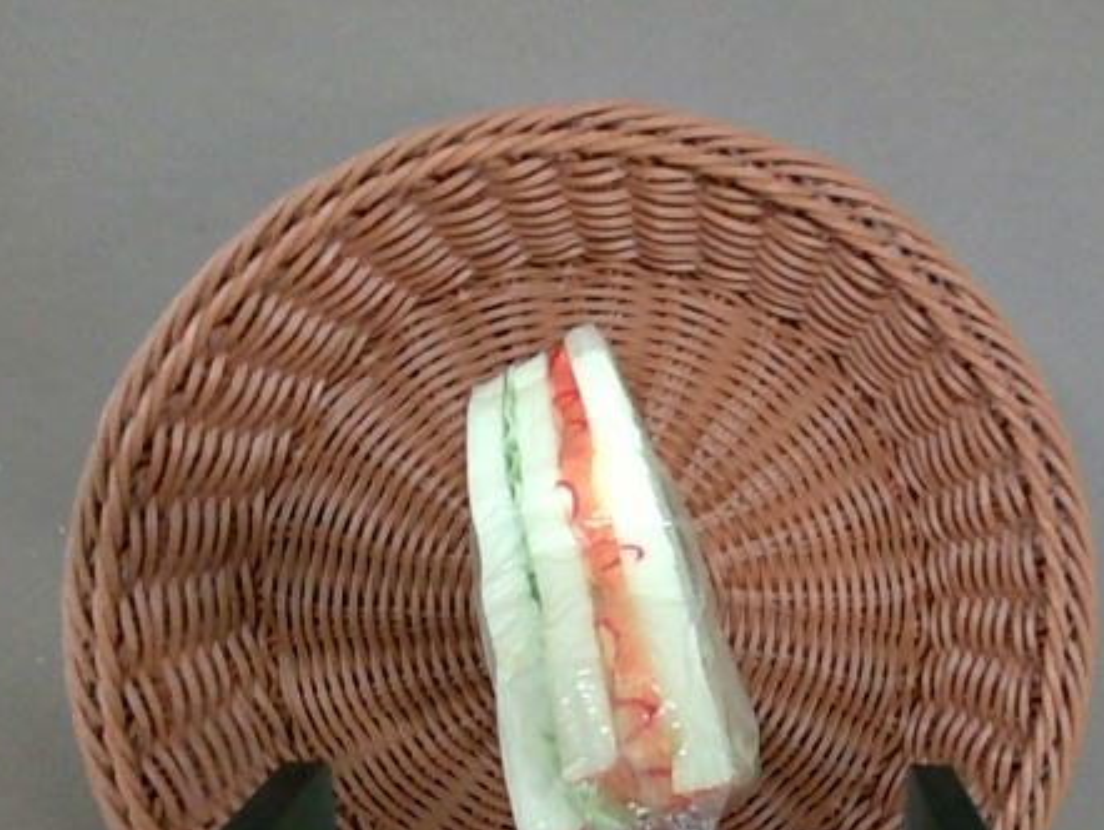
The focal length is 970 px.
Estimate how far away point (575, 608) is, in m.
0.224
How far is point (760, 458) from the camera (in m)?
0.314
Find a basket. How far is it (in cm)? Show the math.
Pixel: (243, 483)
Endpoints: (66, 580), (1092, 580)
Size in the image = 1092 - 66 = 1026 px
True size ≈ 29.0 cm
Depth = focal length * true size / size in the image = 970 * 29.0 / 1026 = 27.4 cm
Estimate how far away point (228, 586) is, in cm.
30.2
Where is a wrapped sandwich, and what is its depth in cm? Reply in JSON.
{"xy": [600, 608], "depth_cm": 22.5}
